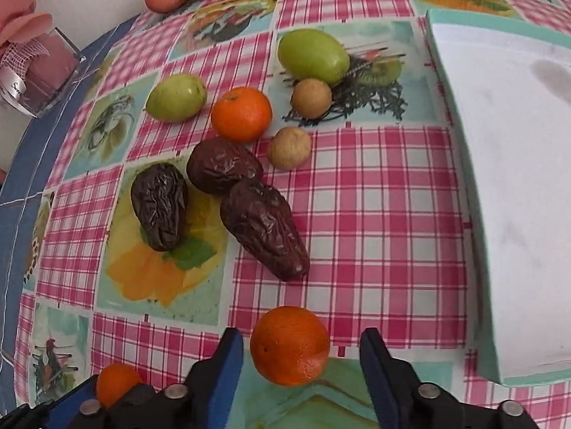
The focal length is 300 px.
(1) How wide is the dark wrinkled fruit near (255,213) from the gripper's point of view (mm)? No need to be exact.
Solution: 28
(2) I need the actual distance from the dark wrinkled fruit near (255,213) to the small brown round fruit near (312,95), not the on-screen one. Give it in mm. No need to be exact.
Solution: 80
(3) The dark wrinkled fruit near (255,213) length (mm)? No need to be exact.
Solution: 52
